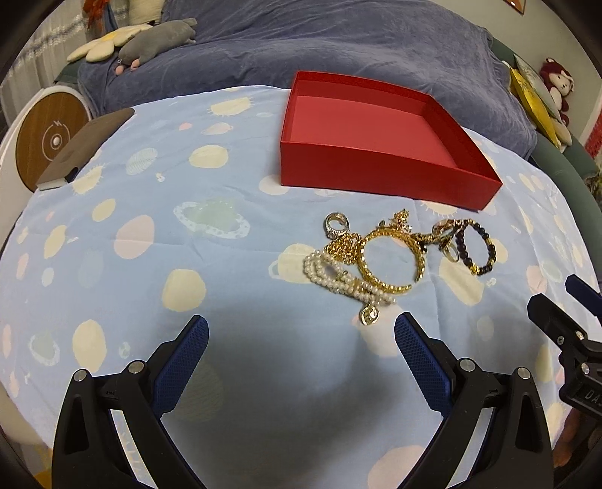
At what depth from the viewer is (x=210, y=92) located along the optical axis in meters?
0.33

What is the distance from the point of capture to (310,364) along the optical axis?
134 mm

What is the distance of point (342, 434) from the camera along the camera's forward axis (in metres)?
0.11

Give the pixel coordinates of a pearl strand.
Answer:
(338, 278)

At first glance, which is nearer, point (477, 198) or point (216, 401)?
point (216, 401)

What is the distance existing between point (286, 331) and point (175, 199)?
15.9cm

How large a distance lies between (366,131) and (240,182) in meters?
0.19

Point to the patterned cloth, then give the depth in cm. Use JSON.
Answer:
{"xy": [150, 263], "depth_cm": 16.0}

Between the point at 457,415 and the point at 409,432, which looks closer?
the point at 457,415

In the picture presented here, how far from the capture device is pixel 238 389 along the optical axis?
0.401ft

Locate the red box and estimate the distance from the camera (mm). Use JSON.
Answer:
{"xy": [376, 176], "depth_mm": 196}

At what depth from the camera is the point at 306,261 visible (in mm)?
172

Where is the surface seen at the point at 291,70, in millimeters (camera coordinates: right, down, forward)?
(-38, -620, 617)

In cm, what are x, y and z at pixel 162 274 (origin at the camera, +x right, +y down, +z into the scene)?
(-10.8, 1.6, 15.7)

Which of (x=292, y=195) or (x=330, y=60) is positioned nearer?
(x=292, y=195)

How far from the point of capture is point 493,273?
0.18m

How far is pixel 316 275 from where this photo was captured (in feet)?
0.54

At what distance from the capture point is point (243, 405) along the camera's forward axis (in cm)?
11.7

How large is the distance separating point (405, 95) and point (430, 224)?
272 mm

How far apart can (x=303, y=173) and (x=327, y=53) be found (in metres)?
0.75
